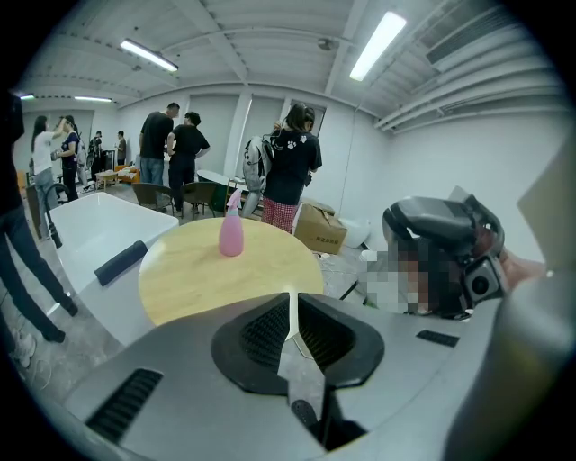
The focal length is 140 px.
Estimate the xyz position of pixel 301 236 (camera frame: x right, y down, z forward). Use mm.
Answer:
(156, 102, 1797)

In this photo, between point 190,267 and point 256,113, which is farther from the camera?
point 256,113

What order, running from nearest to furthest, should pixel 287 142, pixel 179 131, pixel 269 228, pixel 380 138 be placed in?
pixel 269 228 → pixel 287 142 → pixel 179 131 → pixel 380 138

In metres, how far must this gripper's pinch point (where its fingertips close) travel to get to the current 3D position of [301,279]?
0.29

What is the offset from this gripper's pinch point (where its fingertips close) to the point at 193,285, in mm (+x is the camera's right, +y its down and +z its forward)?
(-228, 79, 152)

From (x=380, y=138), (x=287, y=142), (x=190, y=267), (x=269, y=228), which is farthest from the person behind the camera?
(x=380, y=138)

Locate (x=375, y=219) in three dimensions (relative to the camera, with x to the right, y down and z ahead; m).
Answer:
(1.591, -0.174, 2.254)

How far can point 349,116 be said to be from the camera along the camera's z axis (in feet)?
6.80

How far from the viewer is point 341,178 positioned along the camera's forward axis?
8.178 feet

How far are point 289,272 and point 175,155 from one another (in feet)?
7.05

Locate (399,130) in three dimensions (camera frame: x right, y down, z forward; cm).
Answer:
(202.5, -182.3, 175.8)

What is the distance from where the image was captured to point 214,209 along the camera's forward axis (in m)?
2.17

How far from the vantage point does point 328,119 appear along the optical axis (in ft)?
7.04

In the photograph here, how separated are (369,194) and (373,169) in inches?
19.68

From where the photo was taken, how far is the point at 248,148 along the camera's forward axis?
0.84 meters

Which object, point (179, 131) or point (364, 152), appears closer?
point (179, 131)

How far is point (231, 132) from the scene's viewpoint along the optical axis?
7.536 feet

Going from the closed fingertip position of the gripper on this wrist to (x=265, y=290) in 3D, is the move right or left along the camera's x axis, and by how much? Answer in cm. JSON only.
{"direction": "left", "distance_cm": 6.8}

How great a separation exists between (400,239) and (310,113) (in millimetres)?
1080

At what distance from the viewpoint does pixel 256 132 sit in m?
2.44

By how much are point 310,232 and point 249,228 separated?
1.28 metres

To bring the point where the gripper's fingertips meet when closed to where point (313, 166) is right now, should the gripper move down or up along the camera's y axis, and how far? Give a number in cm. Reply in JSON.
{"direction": "up", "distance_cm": 51.6}

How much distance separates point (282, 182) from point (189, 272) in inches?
33.18

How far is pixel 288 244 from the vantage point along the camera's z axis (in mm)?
545

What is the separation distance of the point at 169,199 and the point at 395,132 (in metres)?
3.80

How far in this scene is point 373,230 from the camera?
2.25 meters

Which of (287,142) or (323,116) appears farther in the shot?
(323,116)
